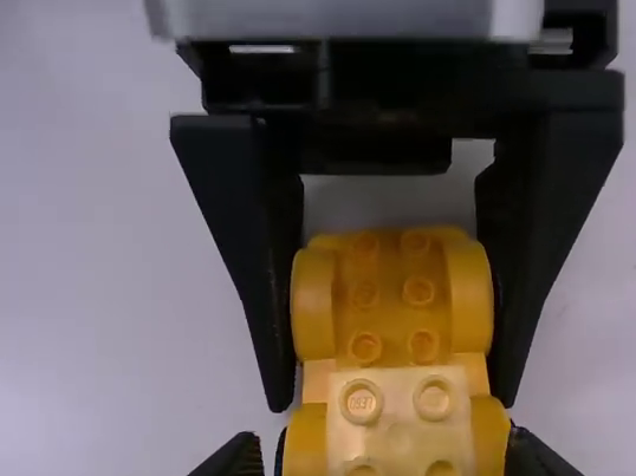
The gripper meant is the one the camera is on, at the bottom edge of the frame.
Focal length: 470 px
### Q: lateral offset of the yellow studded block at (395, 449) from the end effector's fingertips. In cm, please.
About 0.3 cm to the right, I think.

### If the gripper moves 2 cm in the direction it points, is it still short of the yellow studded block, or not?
no

